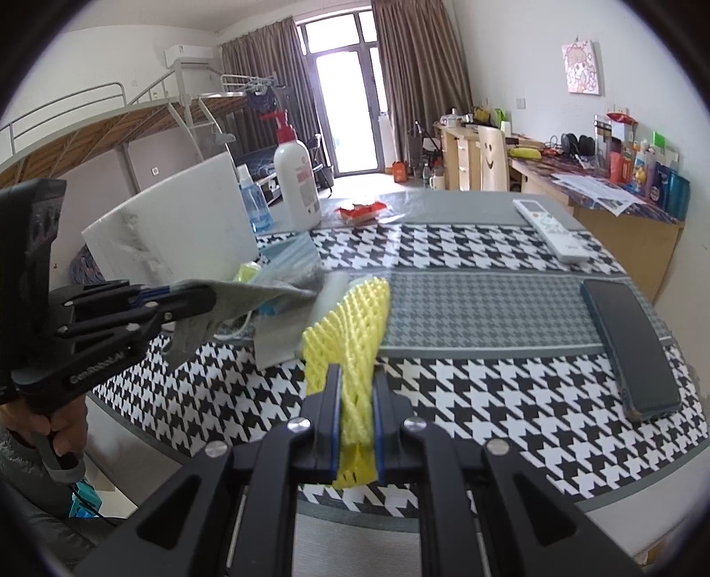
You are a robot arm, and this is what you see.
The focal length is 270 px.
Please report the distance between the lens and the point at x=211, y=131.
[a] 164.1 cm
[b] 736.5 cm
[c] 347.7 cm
a
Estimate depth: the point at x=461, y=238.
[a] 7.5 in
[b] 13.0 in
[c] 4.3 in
b
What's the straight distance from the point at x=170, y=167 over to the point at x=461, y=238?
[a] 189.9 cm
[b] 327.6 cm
b
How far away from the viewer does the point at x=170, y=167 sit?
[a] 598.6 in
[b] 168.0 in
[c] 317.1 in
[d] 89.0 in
d
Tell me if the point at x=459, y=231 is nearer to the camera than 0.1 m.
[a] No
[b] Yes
a
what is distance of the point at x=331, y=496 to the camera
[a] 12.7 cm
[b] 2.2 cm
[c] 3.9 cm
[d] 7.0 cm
a
